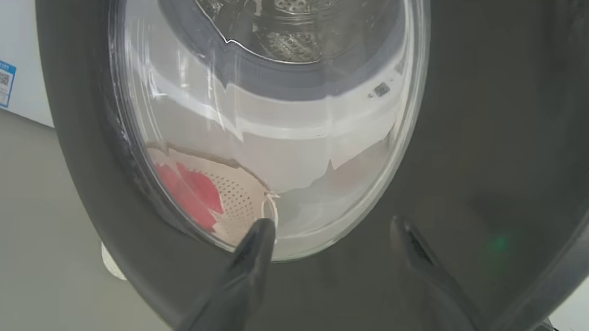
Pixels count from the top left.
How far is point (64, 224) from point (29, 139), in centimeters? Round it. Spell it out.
seventeen centimetres
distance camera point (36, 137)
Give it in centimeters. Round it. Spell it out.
forty-eight centimetres
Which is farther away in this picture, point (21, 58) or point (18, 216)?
point (18, 216)
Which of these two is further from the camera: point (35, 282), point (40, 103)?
point (35, 282)
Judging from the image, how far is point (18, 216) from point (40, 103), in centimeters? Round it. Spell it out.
twenty-five centimetres
